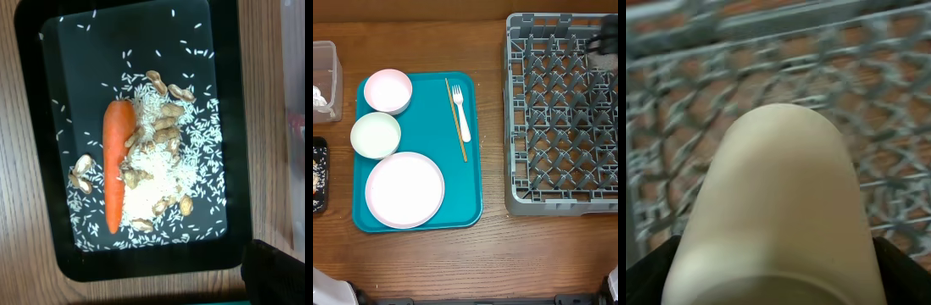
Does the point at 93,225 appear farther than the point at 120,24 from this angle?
Yes

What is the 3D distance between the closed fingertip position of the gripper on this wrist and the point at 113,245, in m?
0.216

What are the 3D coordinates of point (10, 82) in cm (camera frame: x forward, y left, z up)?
(26.4, 14.5, 7.2)

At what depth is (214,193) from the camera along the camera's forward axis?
298mm

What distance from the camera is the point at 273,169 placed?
0.995 ft

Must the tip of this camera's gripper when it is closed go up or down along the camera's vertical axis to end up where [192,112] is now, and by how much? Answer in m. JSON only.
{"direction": "up", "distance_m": 0.074}

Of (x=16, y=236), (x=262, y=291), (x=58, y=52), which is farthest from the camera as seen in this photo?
(x=16, y=236)

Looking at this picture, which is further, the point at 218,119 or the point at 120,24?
the point at 218,119

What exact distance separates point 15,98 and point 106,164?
0.386 feet

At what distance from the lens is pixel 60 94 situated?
26.9cm

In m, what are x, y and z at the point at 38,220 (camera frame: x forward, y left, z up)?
(0.289, 0.126, -0.076)

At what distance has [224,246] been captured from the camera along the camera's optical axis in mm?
304

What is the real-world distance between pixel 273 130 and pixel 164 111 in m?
0.113

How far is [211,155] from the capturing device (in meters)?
0.292

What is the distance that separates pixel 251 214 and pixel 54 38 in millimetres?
271

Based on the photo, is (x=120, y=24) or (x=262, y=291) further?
(x=120, y=24)

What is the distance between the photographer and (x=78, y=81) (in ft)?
0.881

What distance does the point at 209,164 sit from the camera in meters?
0.293

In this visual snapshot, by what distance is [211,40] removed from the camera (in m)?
0.275

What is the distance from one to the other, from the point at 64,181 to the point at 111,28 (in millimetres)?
162

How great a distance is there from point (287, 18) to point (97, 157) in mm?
228

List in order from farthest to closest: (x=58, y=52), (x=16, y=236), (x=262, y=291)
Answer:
1. (x=16, y=236)
2. (x=58, y=52)
3. (x=262, y=291)

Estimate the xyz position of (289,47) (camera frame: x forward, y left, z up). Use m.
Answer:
(0.285, -0.130, 0.101)

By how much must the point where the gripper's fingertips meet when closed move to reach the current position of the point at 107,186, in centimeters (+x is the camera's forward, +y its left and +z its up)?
(17.6, 3.1, 0.0)

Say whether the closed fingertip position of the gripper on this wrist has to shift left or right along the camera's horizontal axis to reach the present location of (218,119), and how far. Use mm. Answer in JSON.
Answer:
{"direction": "right", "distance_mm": 79}

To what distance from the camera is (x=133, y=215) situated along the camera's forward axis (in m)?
0.288

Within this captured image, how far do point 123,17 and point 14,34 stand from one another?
109mm
